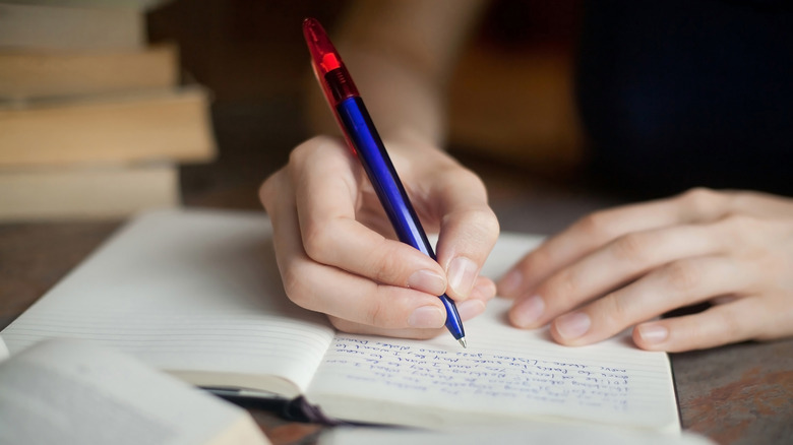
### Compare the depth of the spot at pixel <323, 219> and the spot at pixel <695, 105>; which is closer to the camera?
The spot at pixel <323, 219>

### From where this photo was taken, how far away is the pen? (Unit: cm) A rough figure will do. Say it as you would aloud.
Forty centimetres

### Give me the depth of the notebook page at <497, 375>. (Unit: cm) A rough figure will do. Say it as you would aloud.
Thirty-seven centimetres

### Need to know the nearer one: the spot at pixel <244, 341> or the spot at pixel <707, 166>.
The spot at pixel <244, 341>

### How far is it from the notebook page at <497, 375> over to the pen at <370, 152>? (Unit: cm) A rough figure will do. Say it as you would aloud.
Ten centimetres

